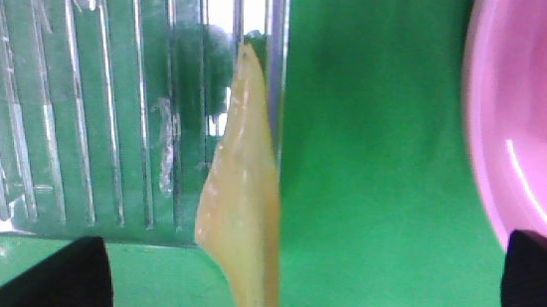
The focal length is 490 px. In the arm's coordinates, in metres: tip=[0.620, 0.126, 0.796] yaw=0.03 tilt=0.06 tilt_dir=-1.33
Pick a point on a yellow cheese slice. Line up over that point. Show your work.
Yellow cheese slice: pixel (247, 220)
Going straight down, the gripper lands at: (301, 155)
Gap right in the picture: about -0.017 m
Gap up in the picture: about -0.007 m
Picture right, in the arm's axes = (cos(yaw), sin(yaw)) = (cos(0.03), sin(0.03)) = (1.000, 0.030)
Picture up, in the arm's axes = (-sin(yaw), cos(yaw)) = (-0.030, 1.000)
Move = gap right * picture right + gap up * picture up = -0.017 * (1.000, 0.030) + (-0.007) * (-0.030, 1.000) = (-0.017, -0.008) m
Goal = tip + move = (0.620, 0.126) + (-0.017, -0.008) = (0.603, 0.118) m
Length of the move = sqrt((-0.017)^2 + (-0.008)^2) = 0.019 m
Lined up to begin with (within 0.02 m)? 0.019 < 0.02, so yes
